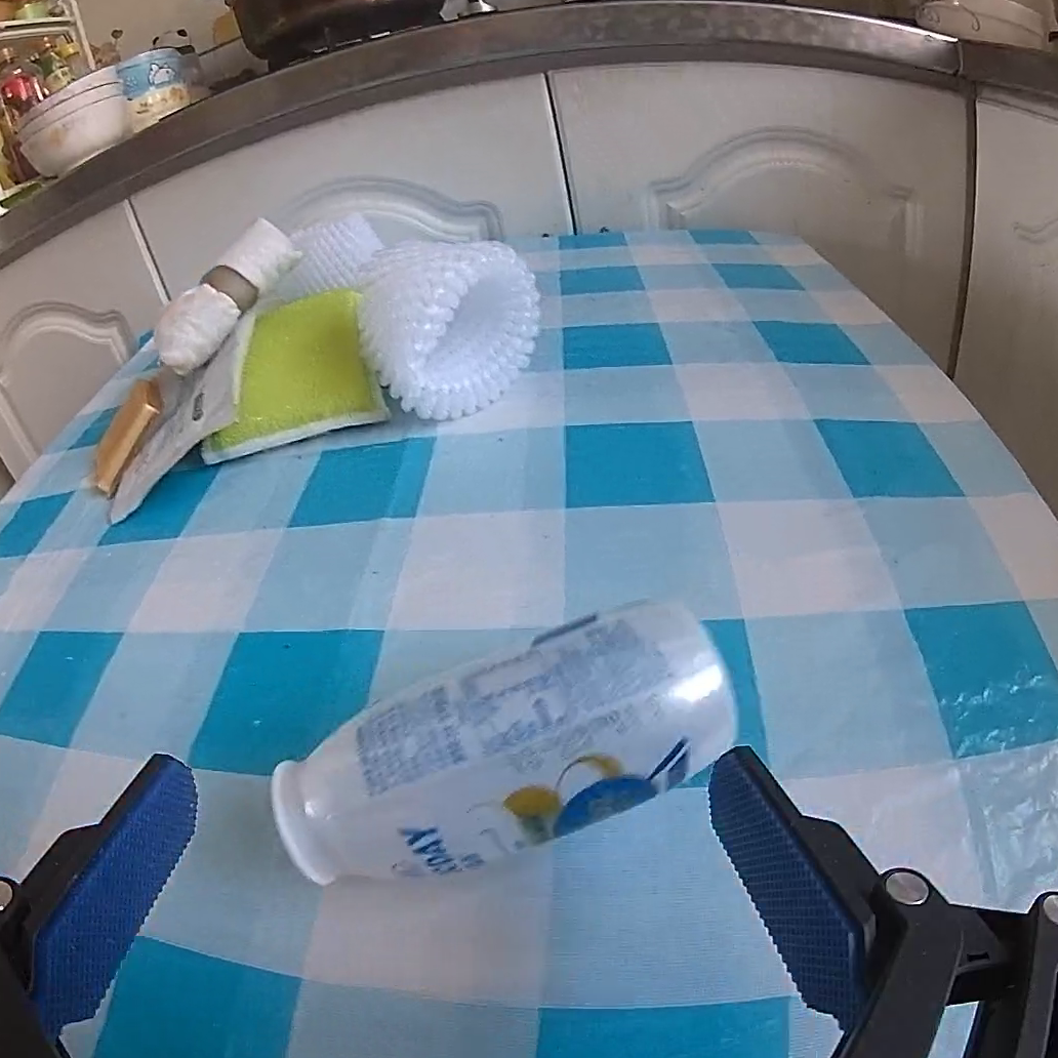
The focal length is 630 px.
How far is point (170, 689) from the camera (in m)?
0.204
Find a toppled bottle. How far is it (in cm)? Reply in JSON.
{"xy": [506, 739], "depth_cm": 11.6}
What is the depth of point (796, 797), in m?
0.138
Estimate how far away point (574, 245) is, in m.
0.462
